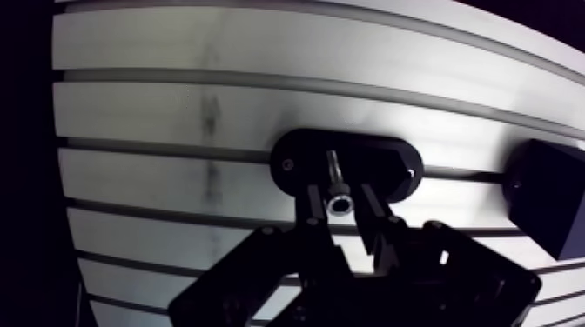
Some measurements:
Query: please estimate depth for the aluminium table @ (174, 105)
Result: Approximately 207 millimetres.
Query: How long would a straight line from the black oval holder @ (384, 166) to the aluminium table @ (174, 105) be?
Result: I get 142 millimetres.
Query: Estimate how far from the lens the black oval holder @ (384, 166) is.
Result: Somewhere near 210 millimetres.
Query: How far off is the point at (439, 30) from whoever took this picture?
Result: Looks like 197 millimetres.
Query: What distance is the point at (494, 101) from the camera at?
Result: The point at (494, 101) sits about 208 millimetres away.
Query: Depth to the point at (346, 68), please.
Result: 201 millimetres.
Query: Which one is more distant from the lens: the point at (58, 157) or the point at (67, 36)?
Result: The farther one is the point at (58, 157).
